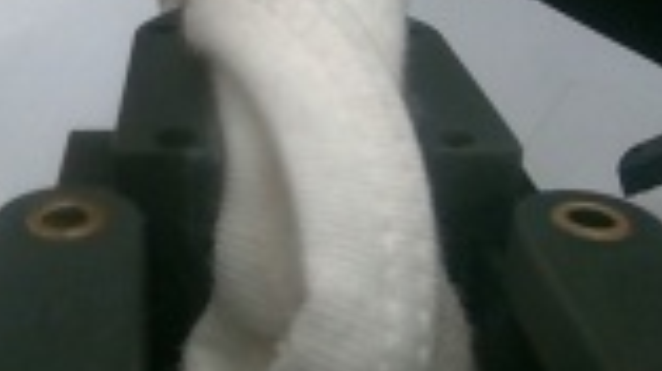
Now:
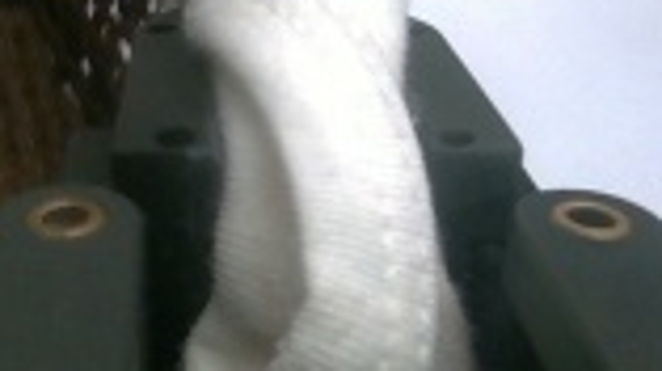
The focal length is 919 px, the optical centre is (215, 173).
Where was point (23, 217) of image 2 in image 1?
on the gripper
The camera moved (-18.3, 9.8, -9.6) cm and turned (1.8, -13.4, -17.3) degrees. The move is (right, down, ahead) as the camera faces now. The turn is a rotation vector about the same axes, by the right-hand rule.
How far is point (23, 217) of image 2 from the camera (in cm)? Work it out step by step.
Match in image 1: it moves with the camera, so can't triangulate
Depth by eye: about 8.1 cm
